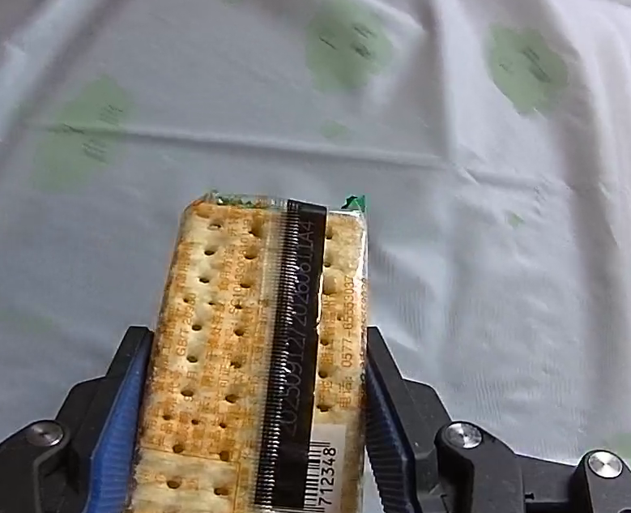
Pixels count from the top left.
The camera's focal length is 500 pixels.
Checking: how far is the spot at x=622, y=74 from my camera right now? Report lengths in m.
It's about 0.227 m away.
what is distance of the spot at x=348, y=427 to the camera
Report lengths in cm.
Maybe 9.8 cm.
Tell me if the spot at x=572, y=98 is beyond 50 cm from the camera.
no
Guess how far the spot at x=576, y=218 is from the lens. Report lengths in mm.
Close to 184 mm.
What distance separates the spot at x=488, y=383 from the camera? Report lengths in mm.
About 153 mm from the camera.
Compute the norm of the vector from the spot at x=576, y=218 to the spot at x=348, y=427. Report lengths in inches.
My estimate is 5.5 in.
